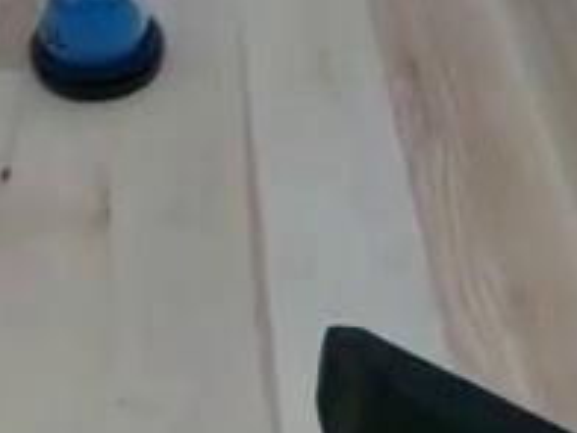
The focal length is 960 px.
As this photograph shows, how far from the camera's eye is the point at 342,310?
0.880 feet

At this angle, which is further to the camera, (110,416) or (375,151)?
(375,151)

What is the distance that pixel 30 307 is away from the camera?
0.26 meters

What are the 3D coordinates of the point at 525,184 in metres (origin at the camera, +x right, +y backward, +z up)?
(0.065, -0.303, 0.009)

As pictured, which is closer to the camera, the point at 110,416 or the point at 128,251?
the point at 110,416

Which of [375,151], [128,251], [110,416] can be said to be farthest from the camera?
[375,151]

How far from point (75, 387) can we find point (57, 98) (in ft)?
0.36

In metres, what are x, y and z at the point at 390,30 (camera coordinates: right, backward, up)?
(0.032, -0.344, 0.063)

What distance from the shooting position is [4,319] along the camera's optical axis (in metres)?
0.26

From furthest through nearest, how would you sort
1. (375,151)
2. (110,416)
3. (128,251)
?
(375,151) → (128,251) → (110,416)

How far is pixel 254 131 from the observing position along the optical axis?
1.013 ft

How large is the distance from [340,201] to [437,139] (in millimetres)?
40

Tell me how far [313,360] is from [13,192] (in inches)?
4.05

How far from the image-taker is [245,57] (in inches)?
13.05

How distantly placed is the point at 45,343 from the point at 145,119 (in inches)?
3.52

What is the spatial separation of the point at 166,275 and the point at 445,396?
0.602ft

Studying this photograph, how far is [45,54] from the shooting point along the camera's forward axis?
31.0 cm

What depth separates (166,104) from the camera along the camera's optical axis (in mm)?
314

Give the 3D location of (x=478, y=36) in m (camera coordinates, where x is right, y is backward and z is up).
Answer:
(0.060, -0.344, 0.060)

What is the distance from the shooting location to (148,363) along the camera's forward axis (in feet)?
0.82

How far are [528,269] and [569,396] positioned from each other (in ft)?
0.13

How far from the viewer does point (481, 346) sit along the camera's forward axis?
265 mm

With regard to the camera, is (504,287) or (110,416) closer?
(110,416)
